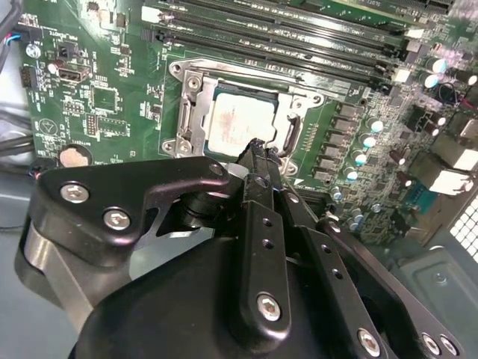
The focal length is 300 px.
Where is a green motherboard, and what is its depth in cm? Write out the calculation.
Pixel: (352, 86)
Edges: (33, 121), (473, 121)
Size in the image = 473 - 33 = 440 px
Physical size ≈ 29.8 cm
Depth = focal length * physical size / size in the image = 300 * 29.8 / 440 = 20.3 cm
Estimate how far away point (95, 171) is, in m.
0.079
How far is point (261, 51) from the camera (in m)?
0.181
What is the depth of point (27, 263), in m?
0.074
